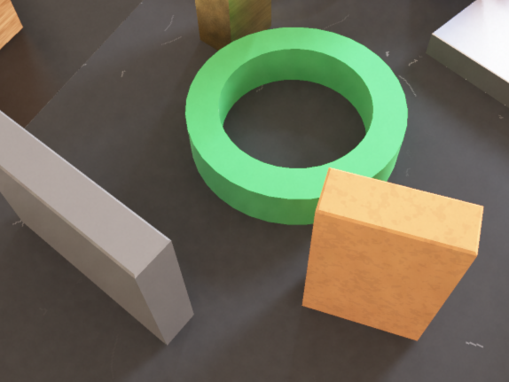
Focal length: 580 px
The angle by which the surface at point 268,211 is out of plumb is 0 deg.
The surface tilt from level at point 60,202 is 0 deg.
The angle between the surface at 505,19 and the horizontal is 0 deg.
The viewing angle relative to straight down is 31 deg.
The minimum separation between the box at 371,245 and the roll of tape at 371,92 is 2.3 cm.
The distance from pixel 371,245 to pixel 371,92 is 11.9 cm.
